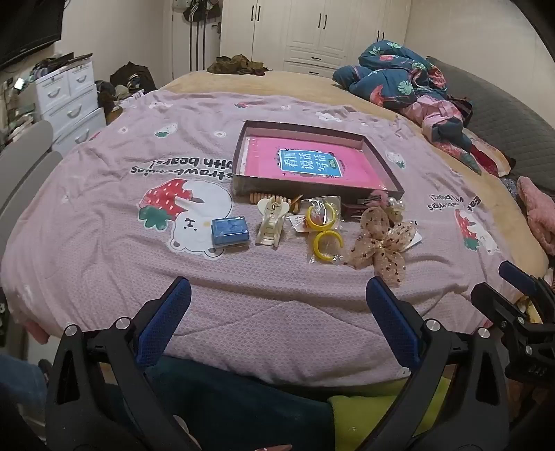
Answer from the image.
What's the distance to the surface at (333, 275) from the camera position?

Close to 245 millimetres.

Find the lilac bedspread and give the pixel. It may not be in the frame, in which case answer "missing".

(104, 243)

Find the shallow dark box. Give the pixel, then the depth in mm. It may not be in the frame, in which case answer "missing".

(312, 158), 433 millimetres

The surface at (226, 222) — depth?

Depth: 256 millimetres.

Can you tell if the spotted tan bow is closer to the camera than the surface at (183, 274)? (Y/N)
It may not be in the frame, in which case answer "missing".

N

